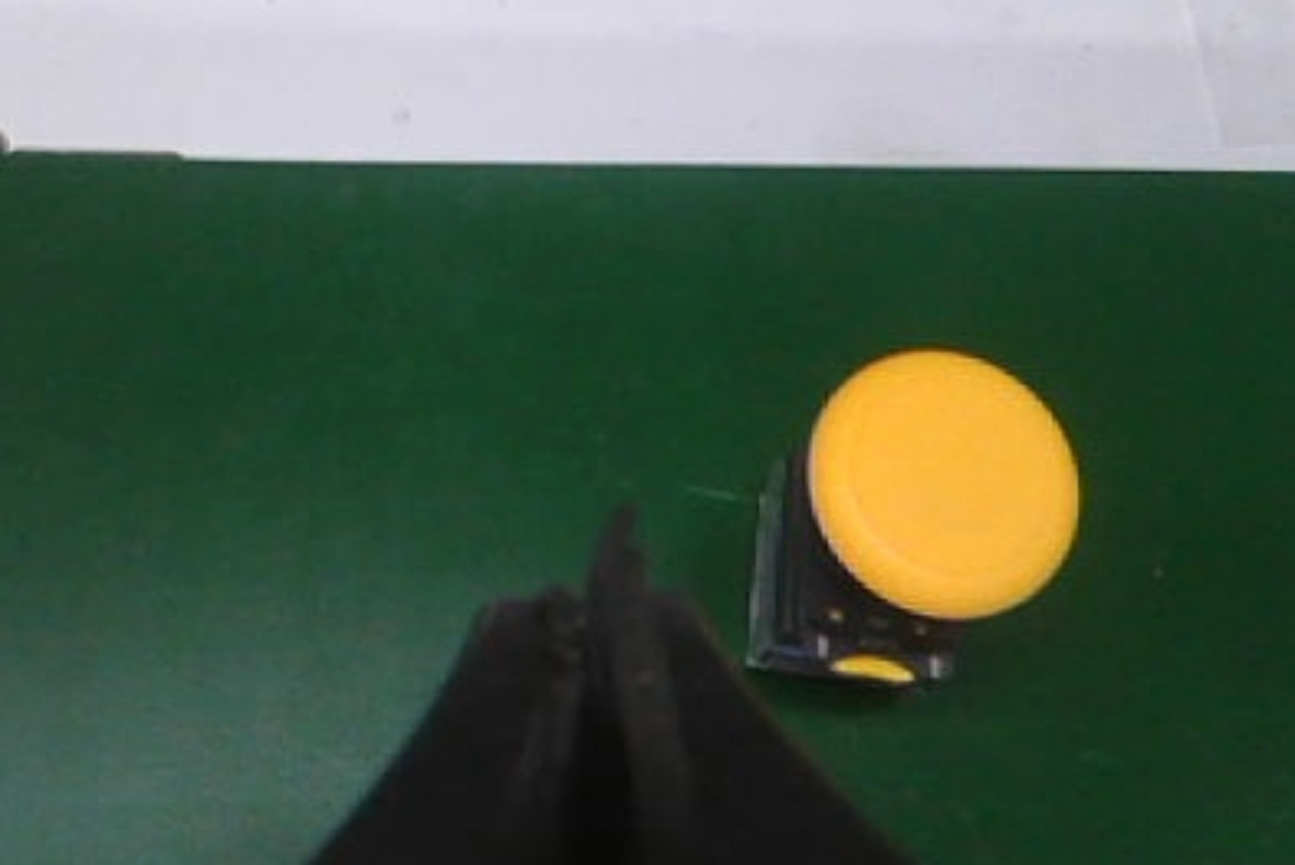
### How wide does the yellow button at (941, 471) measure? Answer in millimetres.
~40 millimetres

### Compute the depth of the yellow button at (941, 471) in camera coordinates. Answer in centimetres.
~24.4 centimetres

